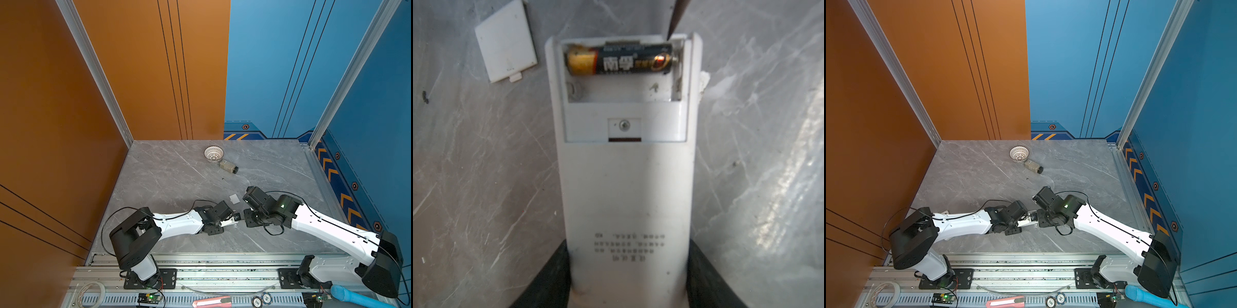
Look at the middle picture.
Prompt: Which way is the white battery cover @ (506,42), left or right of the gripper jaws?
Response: From what I can see, left.

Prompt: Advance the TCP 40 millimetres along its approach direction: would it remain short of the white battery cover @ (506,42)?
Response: yep

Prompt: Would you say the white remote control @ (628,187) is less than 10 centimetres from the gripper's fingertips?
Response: yep

